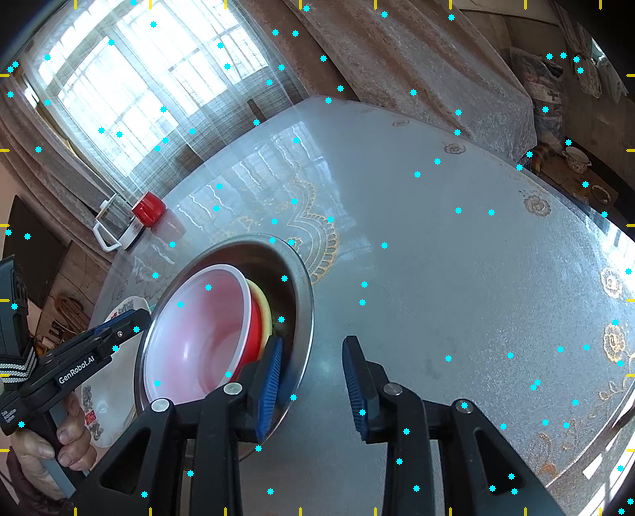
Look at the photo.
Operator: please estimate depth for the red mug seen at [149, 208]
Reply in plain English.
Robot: Estimated at 0.563 meters.
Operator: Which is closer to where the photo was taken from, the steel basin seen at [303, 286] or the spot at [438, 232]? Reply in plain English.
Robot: It looks like the steel basin seen at [303, 286] is nearer.
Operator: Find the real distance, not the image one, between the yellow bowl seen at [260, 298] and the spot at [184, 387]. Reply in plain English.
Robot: Around 0.105 meters, point to point.
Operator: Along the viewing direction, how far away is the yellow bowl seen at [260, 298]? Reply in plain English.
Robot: It's roughly 0.143 meters from the lens.
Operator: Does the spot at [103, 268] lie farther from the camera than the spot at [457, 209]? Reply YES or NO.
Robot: YES
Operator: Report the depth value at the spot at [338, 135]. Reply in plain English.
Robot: Estimated at 0.357 meters.
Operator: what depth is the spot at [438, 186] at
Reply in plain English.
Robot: 0.197 meters from the camera.
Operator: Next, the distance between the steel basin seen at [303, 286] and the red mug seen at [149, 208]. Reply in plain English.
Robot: My estimate is 0.661 meters.
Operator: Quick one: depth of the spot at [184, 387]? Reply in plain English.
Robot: Roughly 0.162 meters from the viewpoint.
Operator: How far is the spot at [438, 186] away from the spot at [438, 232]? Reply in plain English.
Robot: Around 0.060 meters, point to point.
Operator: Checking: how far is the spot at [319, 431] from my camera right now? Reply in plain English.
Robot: Its depth is about 0.130 meters.
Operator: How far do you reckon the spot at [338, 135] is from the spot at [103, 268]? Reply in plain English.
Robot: Approximately 1.525 meters.
